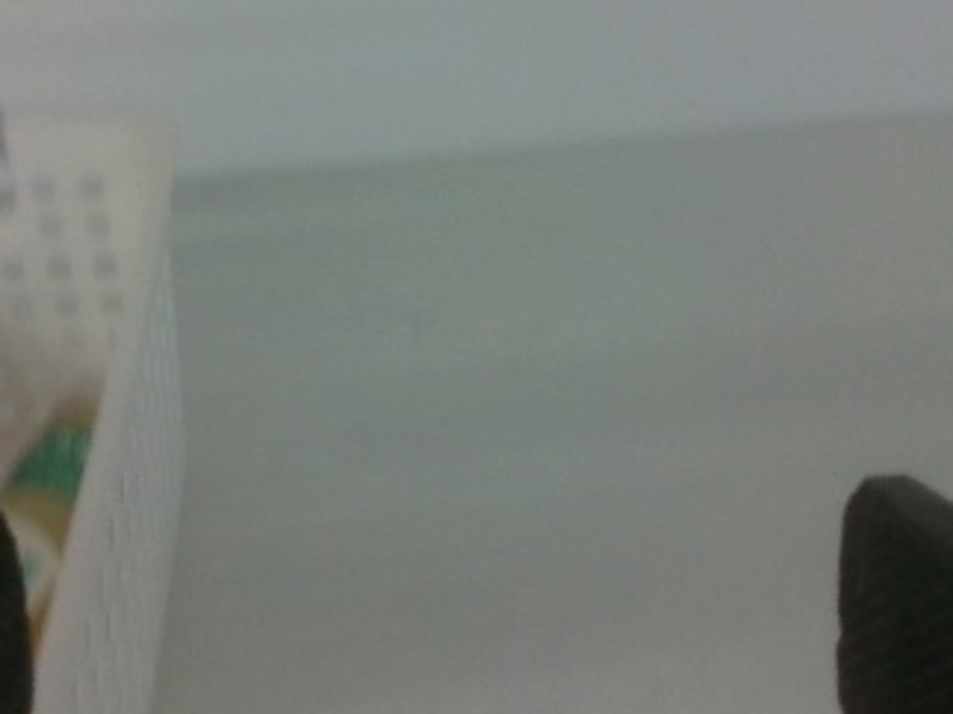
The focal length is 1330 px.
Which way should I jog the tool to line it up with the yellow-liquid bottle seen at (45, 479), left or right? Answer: Left
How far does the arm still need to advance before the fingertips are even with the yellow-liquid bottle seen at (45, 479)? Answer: 0.262 meters
